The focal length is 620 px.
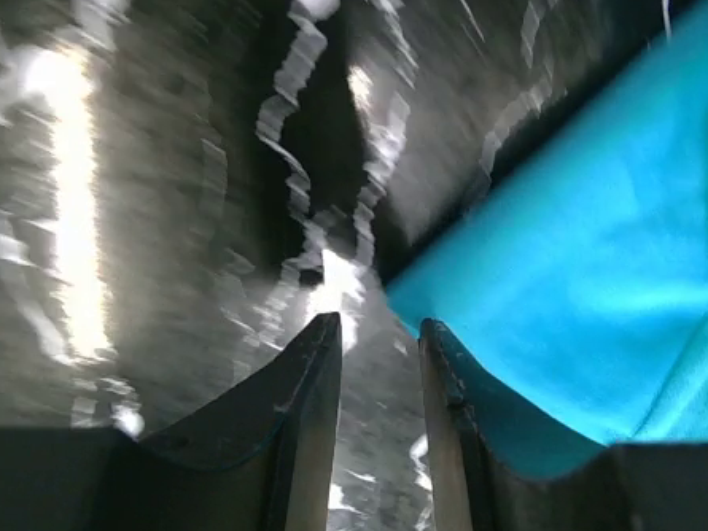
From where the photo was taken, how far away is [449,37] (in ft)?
0.45

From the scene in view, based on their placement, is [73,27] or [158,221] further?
[158,221]

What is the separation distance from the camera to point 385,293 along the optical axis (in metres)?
0.17

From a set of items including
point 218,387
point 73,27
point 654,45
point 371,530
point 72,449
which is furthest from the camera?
point 371,530

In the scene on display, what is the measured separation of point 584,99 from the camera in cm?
14.8

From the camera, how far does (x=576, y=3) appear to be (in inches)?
5.38

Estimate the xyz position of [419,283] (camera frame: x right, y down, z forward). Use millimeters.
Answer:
(17, 5, 159)

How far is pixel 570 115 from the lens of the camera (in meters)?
0.15

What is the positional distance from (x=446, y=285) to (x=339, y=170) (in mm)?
39

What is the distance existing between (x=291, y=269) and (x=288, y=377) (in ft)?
0.20

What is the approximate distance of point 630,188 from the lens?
0.15 meters

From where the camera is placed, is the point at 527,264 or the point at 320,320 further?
the point at 527,264

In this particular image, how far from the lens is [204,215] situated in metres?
0.15

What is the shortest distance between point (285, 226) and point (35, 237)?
0.06m

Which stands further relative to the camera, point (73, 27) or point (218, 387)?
point (218, 387)

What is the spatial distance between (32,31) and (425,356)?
0.350 ft

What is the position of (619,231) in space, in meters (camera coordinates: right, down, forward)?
(0.067, -0.009, 0.152)

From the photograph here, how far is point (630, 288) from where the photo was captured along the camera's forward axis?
6.31 inches

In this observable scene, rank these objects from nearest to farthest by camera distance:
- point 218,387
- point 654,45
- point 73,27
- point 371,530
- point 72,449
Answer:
point 72,449
point 73,27
point 654,45
point 218,387
point 371,530

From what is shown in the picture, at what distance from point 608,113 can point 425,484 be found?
0.13m

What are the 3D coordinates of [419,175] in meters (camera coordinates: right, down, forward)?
(0.016, -0.022, 0.151)

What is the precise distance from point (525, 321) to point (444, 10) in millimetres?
80

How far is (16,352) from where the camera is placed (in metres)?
0.16
